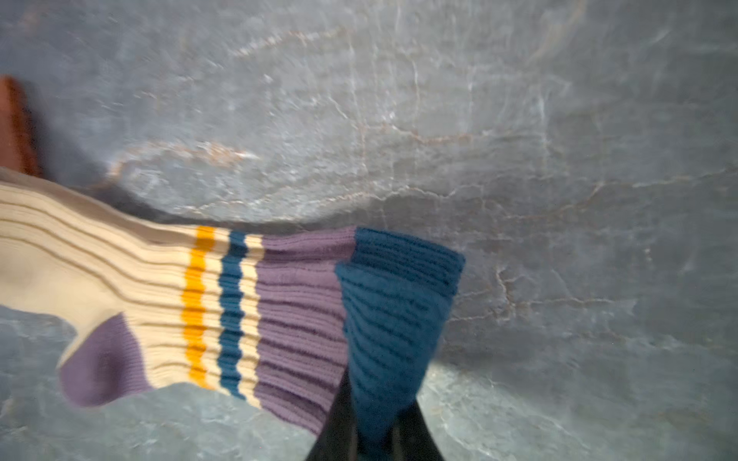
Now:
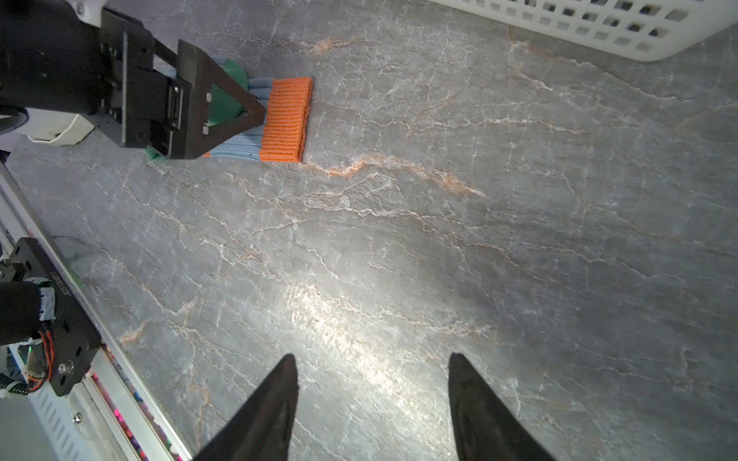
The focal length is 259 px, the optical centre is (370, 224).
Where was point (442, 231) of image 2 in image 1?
[225, 219]
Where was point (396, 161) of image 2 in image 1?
[154, 147]
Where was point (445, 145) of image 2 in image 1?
[197, 105]
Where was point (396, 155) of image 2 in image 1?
[151, 139]
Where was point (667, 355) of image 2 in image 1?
[484, 284]
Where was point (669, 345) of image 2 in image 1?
[484, 272]
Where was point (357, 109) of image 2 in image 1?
[93, 93]
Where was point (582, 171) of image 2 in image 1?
[348, 84]
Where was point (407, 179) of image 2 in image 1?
[171, 166]
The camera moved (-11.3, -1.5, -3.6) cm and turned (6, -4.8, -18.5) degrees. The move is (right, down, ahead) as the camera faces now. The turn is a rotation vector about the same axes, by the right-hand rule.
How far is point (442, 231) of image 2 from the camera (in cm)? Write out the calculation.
Match in image 1: (225, 219)
Lens distortion: small
Without the rotation = (225, 219) rotated by (-6, 4.8, 18.5) degrees = (257, 205)
Shift in x = 257 − 442 = -185 px
Pixels from centre = 257 − 370 = -113 px
Depth = (focal length × move right − pixels from centre × move ahead) ÷ shift = (259 × (-11.3) − (-113) × (-3.6)) ÷ (-185) = (-2926.7 − 406.8) ÷ (-185) = -3333.5 ÷ (-185) = 18.0 cm
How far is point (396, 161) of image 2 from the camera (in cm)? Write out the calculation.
Match in image 1: (154, 147)
Lens distortion: small
Without the rotation = (154, 147) rotated by (-6, 4.8, 18.5) degrees = (222, 124)
Shift in x = 222 − 396 = -174 px
Pixels from centre = 222 − 370 = -148 px
Depth = (focal length × move right − pixels from centre × move ahead) ÷ shift = (259 × (-11.3) − (-148) × (-3.6)) ÷ (-174) = (-2926.7 − 532.8) ÷ (-174) = -3459.5 ÷ (-174) = 19.9 cm
